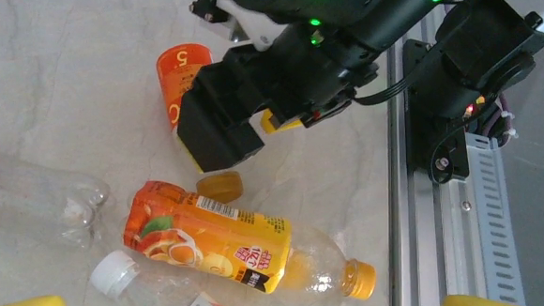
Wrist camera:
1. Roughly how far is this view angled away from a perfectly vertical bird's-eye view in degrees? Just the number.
33
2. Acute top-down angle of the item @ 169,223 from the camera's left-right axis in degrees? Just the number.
4
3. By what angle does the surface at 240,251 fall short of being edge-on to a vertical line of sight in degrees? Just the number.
62
